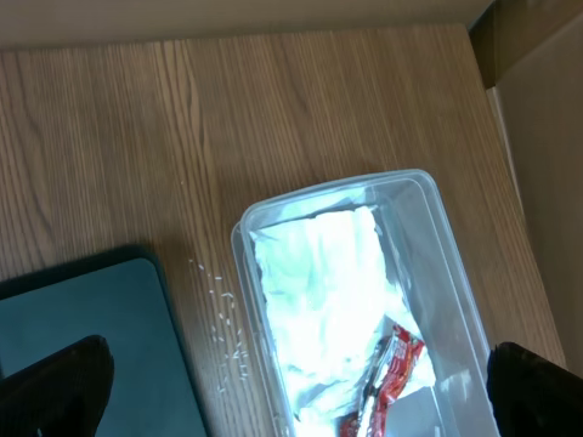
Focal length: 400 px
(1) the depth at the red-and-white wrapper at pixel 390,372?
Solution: ~0.394 metres
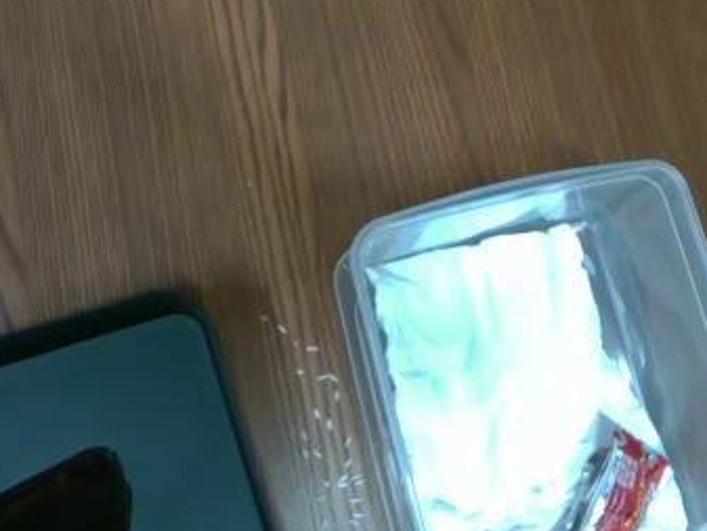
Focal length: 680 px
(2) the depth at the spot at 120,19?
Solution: ~0.439 metres
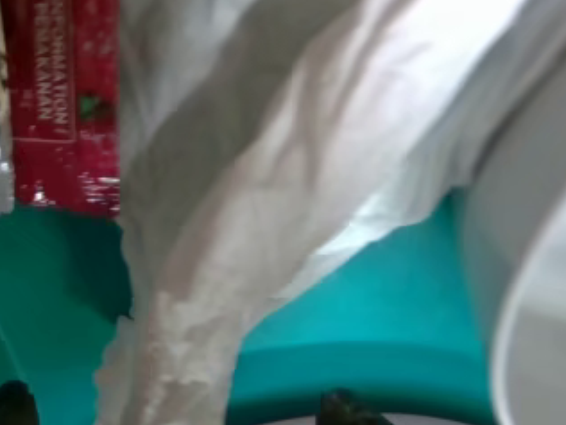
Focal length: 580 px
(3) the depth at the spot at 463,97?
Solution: ~0.097 metres
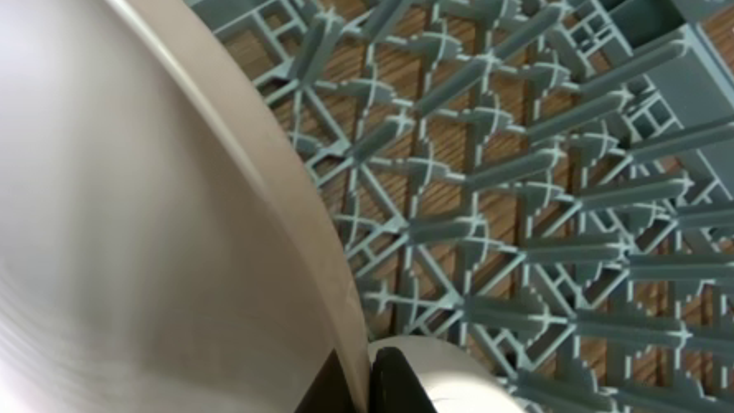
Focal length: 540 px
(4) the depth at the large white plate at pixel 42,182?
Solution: ~0.110 metres
